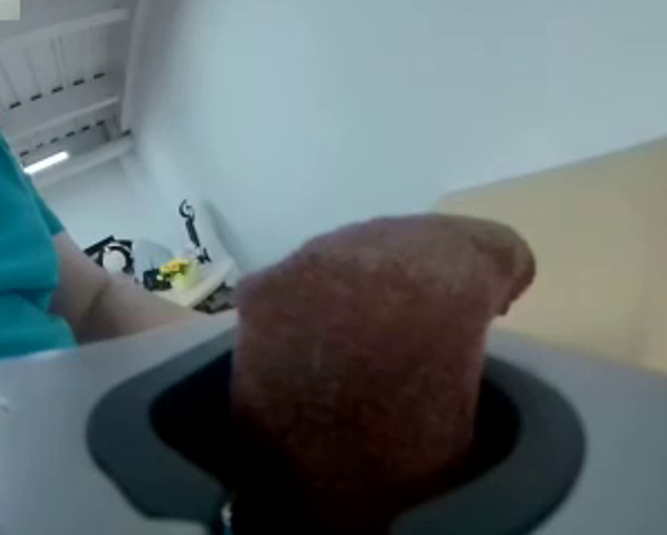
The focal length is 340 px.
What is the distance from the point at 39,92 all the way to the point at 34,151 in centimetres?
154.4

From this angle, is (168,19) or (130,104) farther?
(130,104)

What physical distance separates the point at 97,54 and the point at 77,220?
2608 mm

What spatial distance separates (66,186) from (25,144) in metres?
0.842

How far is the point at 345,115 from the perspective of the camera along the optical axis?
46.70 inches

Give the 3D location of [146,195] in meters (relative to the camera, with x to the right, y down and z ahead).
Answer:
(-2.839, -0.942, 4.700)

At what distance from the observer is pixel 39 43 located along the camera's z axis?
1864mm

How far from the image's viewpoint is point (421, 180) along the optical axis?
3.718 feet

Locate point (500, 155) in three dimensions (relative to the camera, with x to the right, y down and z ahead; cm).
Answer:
(48.0, -29.4, 86.9)

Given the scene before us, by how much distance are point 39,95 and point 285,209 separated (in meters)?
3.265

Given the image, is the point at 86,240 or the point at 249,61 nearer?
the point at 249,61

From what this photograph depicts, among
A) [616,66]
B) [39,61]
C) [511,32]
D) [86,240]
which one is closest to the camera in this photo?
[616,66]

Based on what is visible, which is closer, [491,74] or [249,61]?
[491,74]

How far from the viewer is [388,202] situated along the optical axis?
4.350 feet

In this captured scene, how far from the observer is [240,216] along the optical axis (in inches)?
100.59

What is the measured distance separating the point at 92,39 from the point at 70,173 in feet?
7.622

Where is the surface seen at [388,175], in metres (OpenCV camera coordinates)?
(0.209, -0.337, 1.233)

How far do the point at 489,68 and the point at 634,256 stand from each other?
1.966 ft

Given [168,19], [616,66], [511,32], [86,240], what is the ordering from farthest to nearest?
[86,240] > [168,19] > [511,32] > [616,66]

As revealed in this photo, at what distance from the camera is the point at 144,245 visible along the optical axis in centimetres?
272.4

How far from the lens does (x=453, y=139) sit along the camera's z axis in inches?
37.20

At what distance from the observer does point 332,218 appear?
1.672 metres

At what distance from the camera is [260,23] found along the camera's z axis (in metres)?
1.169
